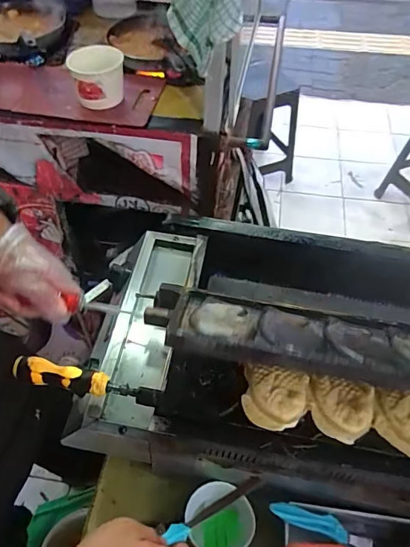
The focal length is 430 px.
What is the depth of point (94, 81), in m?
0.81
